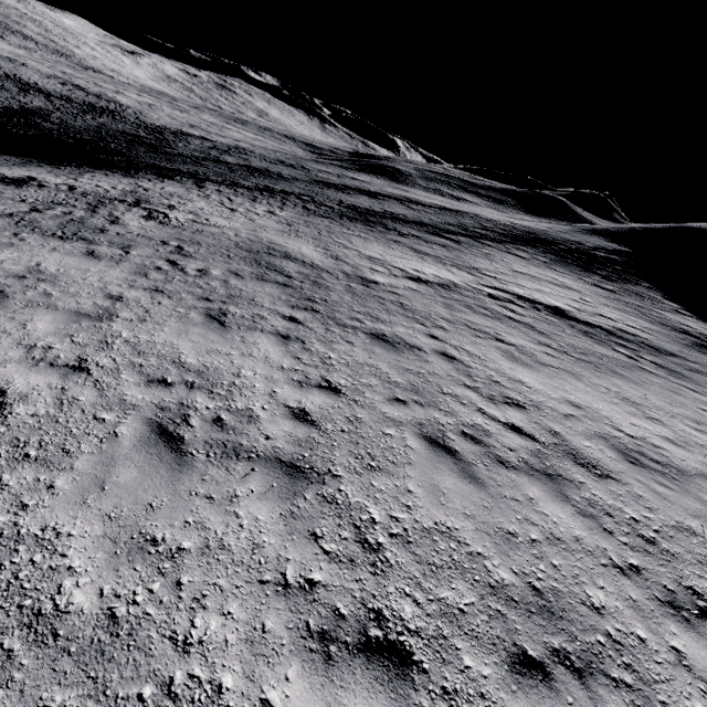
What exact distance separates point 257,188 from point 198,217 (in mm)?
20812

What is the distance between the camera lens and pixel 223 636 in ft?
9.58

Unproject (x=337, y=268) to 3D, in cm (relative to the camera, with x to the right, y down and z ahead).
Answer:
(-70, -372, 1555)

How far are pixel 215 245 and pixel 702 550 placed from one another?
1643cm

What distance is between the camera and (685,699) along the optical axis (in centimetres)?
325

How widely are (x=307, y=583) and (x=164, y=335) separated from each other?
5.69 m

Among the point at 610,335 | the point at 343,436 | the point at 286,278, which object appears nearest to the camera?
the point at 343,436

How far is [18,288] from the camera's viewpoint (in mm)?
7781

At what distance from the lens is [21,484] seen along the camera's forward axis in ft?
12.2

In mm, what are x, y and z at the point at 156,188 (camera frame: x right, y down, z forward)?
(-16011, -13410, 28703)

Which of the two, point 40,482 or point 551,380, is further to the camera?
point 551,380

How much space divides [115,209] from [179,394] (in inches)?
703

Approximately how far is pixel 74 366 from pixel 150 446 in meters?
2.44

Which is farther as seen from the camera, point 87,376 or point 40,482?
point 87,376

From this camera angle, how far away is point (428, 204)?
47.1 metres

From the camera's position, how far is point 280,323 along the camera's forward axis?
353 inches

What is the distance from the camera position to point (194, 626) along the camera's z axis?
294cm

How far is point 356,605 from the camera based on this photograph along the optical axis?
11.0 ft

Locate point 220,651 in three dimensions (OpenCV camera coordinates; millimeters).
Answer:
(-1066, 2383, 2830)

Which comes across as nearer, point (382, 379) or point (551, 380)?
point (382, 379)

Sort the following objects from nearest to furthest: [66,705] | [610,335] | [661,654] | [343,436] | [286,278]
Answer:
[66,705] → [661,654] → [343,436] → [286,278] → [610,335]

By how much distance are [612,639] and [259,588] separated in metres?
3.60

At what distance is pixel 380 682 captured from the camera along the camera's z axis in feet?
9.44
